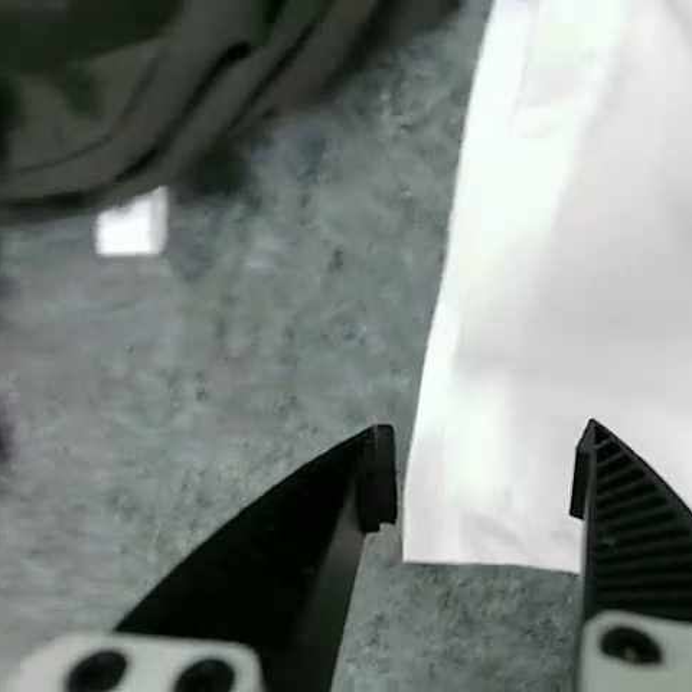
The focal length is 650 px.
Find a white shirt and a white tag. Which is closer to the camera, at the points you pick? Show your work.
White shirt: pixel (637, 260), depth ≈ 15.2 cm
White tag: pixel (130, 225), depth ≈ 12.7 cm
Depths: 12.7 < 15.2
Closer to the camera: white tag
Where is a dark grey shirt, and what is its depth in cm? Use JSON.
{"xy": [134, 80], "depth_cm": 10.7}
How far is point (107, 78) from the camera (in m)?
0.11
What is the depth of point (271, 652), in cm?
7.6
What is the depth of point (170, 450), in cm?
17.5
